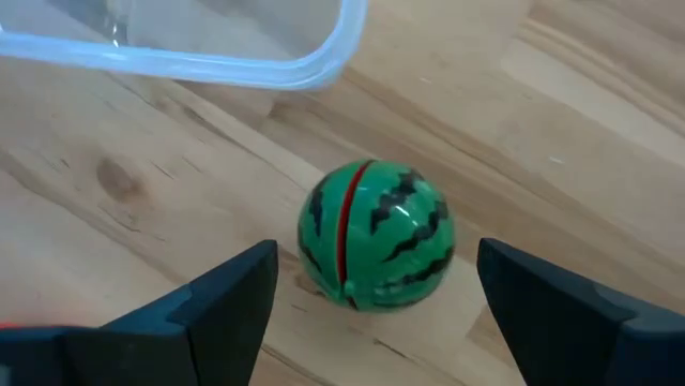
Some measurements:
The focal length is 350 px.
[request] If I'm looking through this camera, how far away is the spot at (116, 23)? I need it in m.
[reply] 0.199
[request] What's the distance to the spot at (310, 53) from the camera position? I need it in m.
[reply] 0.182
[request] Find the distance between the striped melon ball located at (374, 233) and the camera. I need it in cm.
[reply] 11.8
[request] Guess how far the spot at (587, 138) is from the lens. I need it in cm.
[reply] 16.3
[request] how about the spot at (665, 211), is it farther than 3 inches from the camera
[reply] yep
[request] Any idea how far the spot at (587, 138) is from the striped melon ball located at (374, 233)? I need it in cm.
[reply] 12.1
